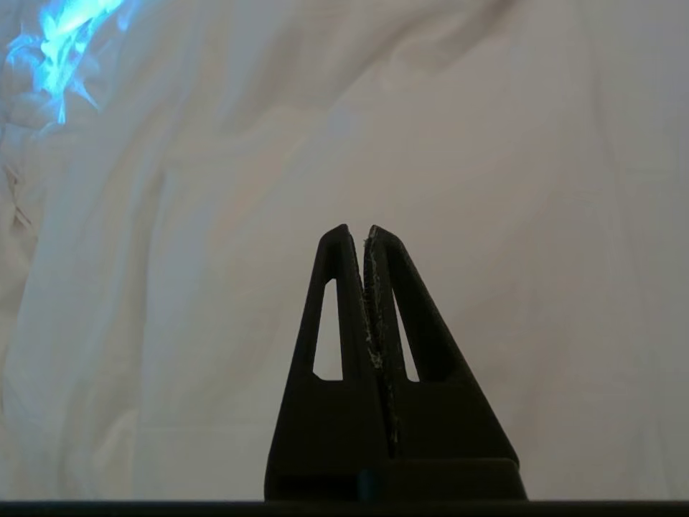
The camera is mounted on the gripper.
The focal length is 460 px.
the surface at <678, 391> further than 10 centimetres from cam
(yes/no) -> yes
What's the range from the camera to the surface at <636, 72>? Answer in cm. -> About 29.4 centimetres from the camera.
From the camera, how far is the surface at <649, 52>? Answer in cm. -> 29.3 centimetres or so.
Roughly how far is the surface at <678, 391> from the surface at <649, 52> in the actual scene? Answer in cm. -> Roughly 20.9 centimetres.
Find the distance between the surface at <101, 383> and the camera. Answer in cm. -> Approximately 38.8 centimetres.
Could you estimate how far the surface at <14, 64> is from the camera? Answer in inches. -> Somewhere near 34.3 inches.
